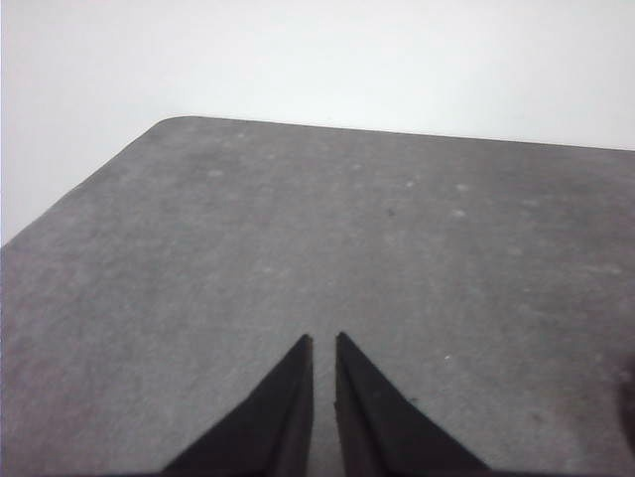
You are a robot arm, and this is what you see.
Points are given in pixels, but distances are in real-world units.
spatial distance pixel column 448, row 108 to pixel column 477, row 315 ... 441 millimeters
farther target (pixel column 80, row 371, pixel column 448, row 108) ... pixel column 448, row 108
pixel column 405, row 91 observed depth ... 688 millimeters
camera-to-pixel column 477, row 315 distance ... 350 millimeters
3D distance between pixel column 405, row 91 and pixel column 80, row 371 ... 578 millimeters
